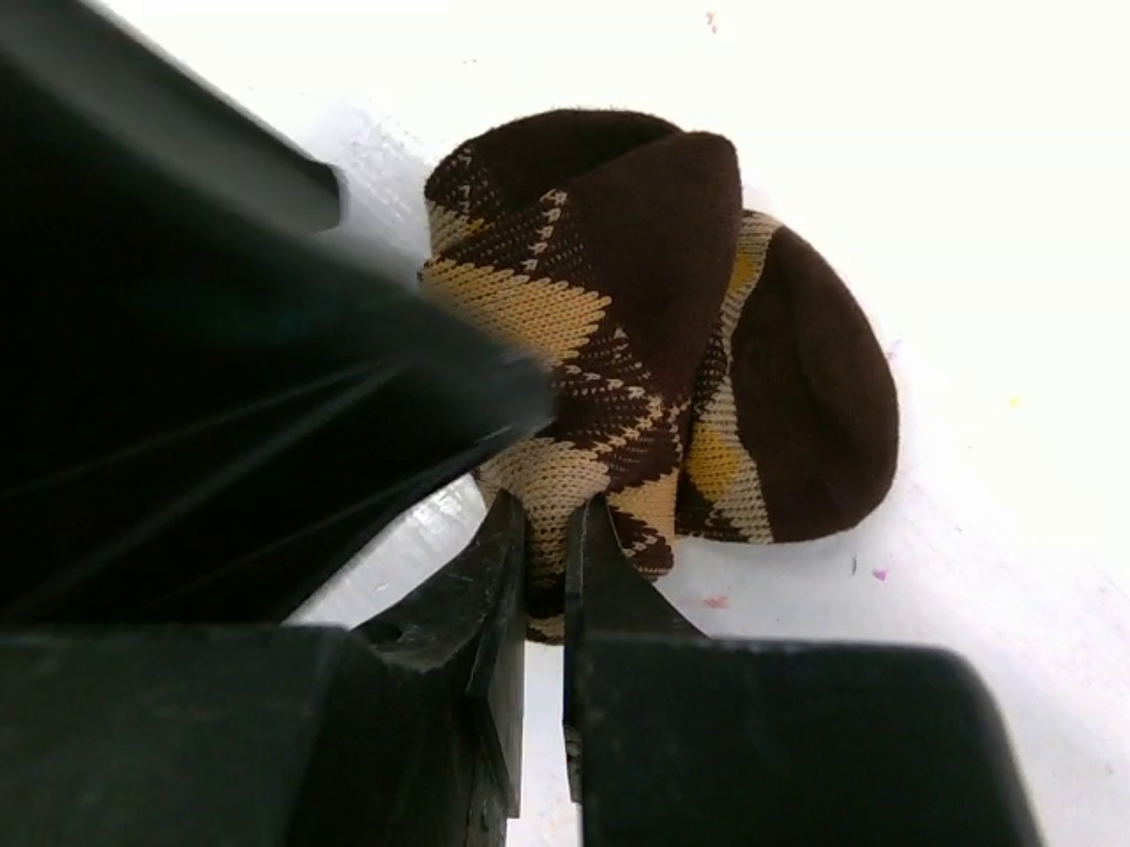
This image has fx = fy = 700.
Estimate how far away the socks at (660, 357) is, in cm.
14.6
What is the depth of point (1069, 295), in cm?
17.0
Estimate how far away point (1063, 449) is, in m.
0.171
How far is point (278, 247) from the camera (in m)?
0.069
